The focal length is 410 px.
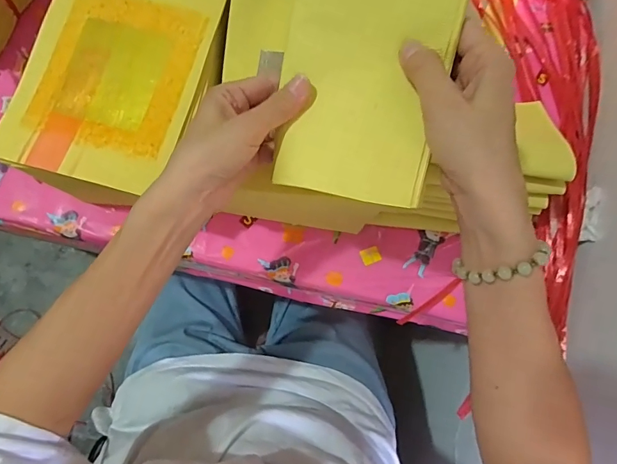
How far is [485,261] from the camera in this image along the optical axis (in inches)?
10.75

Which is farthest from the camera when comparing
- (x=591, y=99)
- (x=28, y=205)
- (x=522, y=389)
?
(x=591, y=99)

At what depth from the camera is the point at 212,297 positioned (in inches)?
24.86

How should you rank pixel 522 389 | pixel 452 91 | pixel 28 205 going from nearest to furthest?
1. pixel 452 91
2. pixel 522 389
3. pixel 28 205

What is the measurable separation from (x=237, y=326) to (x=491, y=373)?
414mm

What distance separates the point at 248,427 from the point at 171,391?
13.6cm

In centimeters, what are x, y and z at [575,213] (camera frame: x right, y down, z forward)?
(28.7, -2.0, 46.1)

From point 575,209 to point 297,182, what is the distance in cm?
34.0

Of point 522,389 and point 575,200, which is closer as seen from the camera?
point 522,389

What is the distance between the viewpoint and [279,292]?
1.648 feet

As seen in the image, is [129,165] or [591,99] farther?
[591,99]

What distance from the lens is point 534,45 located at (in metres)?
0.523

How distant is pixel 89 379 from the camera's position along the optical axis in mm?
295

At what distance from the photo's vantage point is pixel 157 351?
576 mm

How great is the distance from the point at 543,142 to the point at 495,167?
0.689 ft

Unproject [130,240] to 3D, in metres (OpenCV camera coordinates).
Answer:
(-0.121, 0.006, 0.272)

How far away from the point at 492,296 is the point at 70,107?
38.3 cm

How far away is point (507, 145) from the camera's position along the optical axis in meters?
0.247

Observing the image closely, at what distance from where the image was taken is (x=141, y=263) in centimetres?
27.9

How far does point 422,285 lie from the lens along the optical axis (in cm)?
45.8

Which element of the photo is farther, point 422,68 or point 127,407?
point 127,407

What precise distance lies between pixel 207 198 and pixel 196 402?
1.137 feet

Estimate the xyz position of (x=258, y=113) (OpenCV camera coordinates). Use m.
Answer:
(-0.034, -0.080, 0.277)
